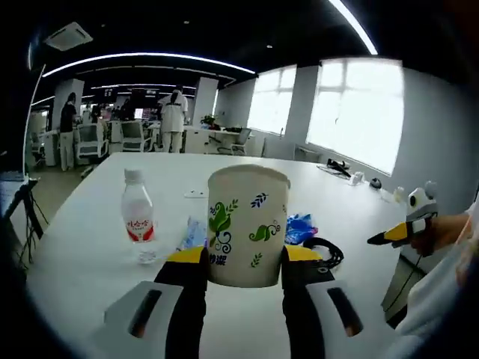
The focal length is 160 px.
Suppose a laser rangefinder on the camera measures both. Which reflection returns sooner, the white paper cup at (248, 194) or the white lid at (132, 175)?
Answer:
The white paper cup
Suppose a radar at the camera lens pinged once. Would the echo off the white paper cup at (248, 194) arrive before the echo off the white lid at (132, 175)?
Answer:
Yes
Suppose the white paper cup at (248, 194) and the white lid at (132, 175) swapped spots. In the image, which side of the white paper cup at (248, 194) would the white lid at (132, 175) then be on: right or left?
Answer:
Right
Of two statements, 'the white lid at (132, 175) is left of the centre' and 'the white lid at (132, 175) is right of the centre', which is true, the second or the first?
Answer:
The first
